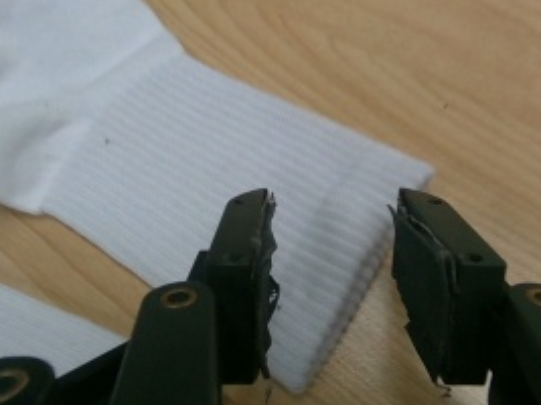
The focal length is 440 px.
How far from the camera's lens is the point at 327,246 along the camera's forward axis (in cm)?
12.6

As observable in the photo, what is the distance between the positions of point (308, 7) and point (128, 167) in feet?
0.291

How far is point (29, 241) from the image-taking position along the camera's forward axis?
0.478ft

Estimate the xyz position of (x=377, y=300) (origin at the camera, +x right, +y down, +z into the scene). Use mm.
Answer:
(29, 27, 118)

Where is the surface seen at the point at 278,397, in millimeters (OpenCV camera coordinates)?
(2, 50, 113)

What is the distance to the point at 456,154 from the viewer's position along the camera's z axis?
0.427ft

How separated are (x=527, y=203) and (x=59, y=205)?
14.4cm

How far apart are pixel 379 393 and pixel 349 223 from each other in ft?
0.151

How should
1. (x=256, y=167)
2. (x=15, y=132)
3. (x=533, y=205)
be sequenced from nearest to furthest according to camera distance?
(x=533, y=205), (x=256, y=167), (x=15, y=132)

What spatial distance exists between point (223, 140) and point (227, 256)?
0.079 m

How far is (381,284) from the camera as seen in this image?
119 mm

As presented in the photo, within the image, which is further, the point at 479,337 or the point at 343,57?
the point at 343,57

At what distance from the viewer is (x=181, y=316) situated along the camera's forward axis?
6.5 centimetres

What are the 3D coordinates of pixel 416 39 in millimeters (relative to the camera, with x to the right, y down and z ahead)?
(51, -57, 150)

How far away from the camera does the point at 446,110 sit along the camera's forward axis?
137 mm

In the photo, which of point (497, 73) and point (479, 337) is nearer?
point (479, 337)

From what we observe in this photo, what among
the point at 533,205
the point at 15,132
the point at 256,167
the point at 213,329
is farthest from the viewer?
the point at 15,132

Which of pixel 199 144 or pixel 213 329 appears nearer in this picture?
pixel 213 329

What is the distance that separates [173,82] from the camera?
16.2 centimetres

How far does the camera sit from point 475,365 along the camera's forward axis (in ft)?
0.241

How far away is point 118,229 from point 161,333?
8.6cm

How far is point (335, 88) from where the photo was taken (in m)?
0.148

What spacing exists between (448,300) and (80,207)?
0.119m
